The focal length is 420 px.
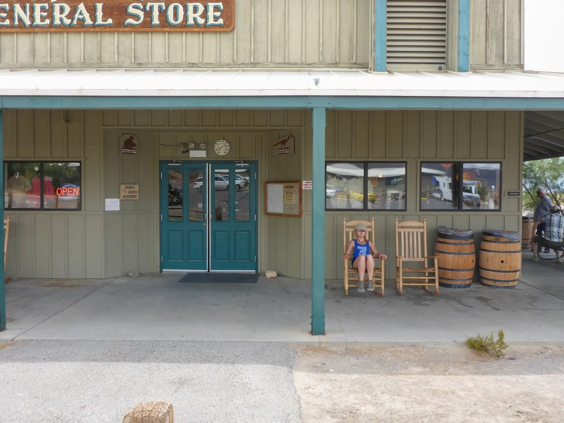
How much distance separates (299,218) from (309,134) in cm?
143

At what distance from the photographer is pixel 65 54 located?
696 centimetres

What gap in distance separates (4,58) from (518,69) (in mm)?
8487

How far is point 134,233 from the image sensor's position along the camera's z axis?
25.0 feet

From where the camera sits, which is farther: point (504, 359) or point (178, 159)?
point (178, 159)

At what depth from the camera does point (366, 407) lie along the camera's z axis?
329 cm

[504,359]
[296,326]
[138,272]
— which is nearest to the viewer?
[504,359]

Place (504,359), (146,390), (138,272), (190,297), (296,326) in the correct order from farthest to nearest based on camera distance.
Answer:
1. (138,272)
2. (190,297)
3. (296,326)
4. (504,359)
5. (146,390)

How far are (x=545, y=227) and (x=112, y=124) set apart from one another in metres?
8.89

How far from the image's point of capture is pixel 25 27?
698 centimetres

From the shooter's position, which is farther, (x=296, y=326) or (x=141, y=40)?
(x=141, y=40)

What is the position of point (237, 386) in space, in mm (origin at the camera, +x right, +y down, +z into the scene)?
(-381, 1487, 3582)

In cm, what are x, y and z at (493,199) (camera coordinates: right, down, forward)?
(365, -21, 728)

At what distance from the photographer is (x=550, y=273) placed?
8045 mm

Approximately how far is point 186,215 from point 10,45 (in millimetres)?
4014

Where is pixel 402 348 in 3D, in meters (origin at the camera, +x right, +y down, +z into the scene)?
(1.27, 1.45, 4.44)

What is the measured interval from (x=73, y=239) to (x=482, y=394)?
6.52m

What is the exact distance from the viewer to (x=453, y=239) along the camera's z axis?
6.63 meters

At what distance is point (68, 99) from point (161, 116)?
265cm

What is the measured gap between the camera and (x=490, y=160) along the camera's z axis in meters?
7.25

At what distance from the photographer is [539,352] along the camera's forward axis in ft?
14.4

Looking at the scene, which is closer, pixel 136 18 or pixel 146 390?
pixel 146 390

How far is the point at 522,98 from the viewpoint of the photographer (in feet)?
15.2
